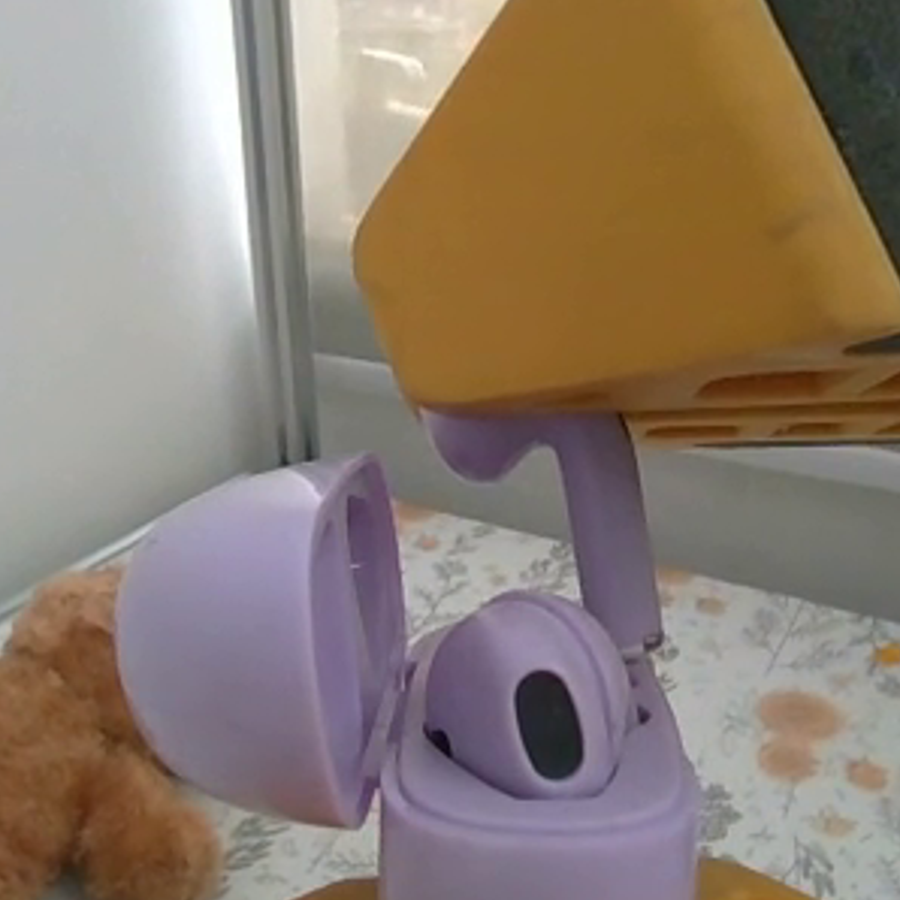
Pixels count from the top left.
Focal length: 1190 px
Which way would a fan aimed from the seated lilac earbud at (x=536, y=696) at the case lid push the air, left or right as seen by the camera?
Left
In a mirror-image copy of this photo, is the case lid to the right or left of the seated lilac earbud at (x=536, y=696)?
Right
